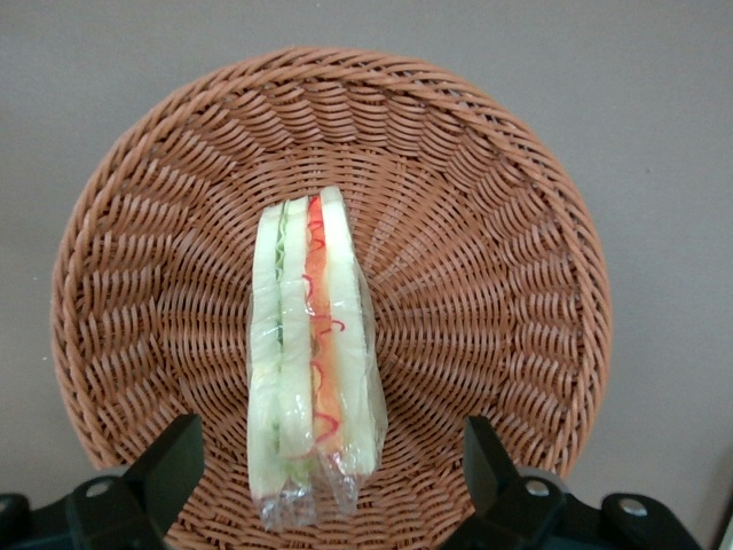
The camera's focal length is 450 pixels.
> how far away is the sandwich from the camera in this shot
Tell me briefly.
Around 0.179 metres.
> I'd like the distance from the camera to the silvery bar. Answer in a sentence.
I don't see a silvery bar.
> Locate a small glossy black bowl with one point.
The camera can't see the small glossy black bowl from here.
